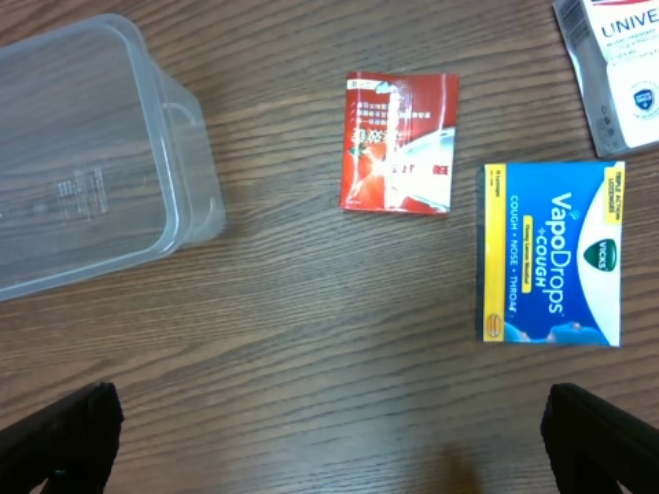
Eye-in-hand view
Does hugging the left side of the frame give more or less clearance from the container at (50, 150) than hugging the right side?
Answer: Less
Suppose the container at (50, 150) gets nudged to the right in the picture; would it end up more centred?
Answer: Yes
